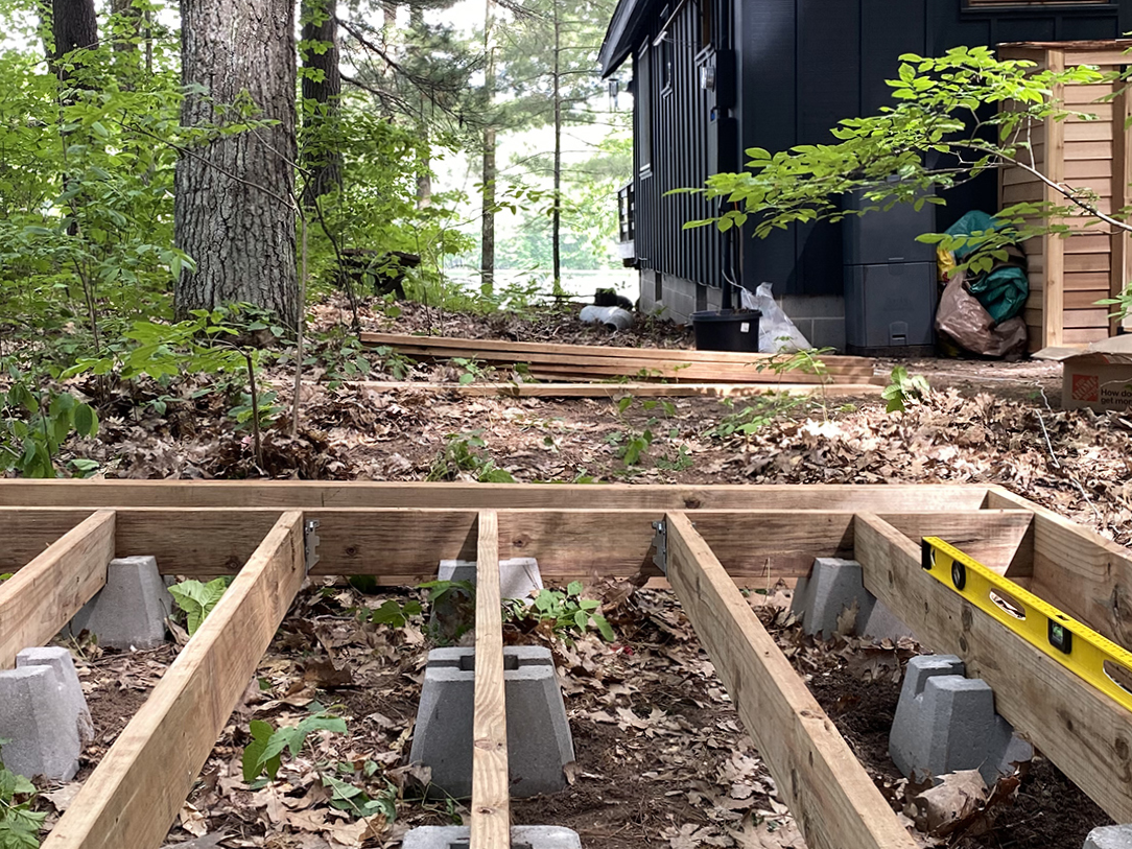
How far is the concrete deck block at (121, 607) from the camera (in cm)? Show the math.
Endpoints: (73, 616), (169, 616)
Real size ≈ 28.1 cm
Apparent size = 169 − 73 = 96 px
Focal length ≈ 1410 px
Depth = focal length × real size / apparent size = 1410 × 28.1 / 96 = 412.7 cm
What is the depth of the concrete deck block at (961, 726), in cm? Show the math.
Endpoints: (888, 746), (1033, 747)
Real size ≈ 32.2 cm
Apparent size = √((1033 − 888)² + (747 − 746)²) = 145 px
Depth = focal length × real size / apparent size = 1410 × 32.2 / 145 = 313.1 cm
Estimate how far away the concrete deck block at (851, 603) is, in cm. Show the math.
Endpoints: (795, 617), (898, 617)
Real size ≈ 30.3 cm
Apparent size = 898 − 795 = 103 px
Depth = focal length × real size / apparent size = 1410 × 30.3 / 103 = 414.8 cm
